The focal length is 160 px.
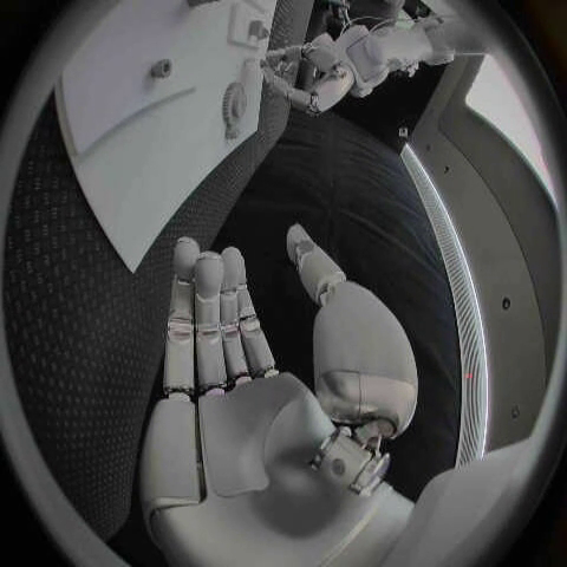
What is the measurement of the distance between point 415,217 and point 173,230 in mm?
2132

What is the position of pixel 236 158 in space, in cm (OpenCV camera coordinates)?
(-9.5, -22.0, 30.6)

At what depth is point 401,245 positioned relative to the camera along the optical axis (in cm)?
109.7

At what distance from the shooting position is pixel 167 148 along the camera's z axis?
119 mm

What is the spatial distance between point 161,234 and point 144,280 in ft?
0.165

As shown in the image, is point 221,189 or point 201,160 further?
point 221,189

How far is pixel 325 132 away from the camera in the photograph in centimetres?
174.0

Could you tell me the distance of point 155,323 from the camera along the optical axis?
188 millimetres

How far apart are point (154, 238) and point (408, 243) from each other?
1.638 metres

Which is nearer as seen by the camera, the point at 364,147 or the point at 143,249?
the point at 143,249

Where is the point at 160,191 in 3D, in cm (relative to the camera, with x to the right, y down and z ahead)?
(-13.2, -8.0, 13.6)

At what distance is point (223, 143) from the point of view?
0.224 meters

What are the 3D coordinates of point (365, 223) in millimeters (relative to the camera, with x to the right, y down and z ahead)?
(657, -360, 1087)

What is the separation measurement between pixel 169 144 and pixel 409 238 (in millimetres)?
1709

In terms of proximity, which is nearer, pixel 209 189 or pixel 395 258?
pixel 209 189

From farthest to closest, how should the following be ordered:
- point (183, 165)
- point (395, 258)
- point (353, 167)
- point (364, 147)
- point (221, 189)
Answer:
1. point (364, 147)
2. point (353, 167)
3. point (395, 258)
4. point (221, 189)
5. point (183, 165)

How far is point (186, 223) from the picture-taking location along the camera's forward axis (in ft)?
0.694

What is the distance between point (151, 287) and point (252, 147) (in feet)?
1.207

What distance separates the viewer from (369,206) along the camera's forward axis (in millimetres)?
1203

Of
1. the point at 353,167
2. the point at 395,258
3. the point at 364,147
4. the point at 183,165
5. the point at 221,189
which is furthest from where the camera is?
the point at 364,147

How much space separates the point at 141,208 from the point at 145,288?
0.269 feet

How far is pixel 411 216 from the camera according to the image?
135.8 cm

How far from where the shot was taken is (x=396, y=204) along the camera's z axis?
135.5cm
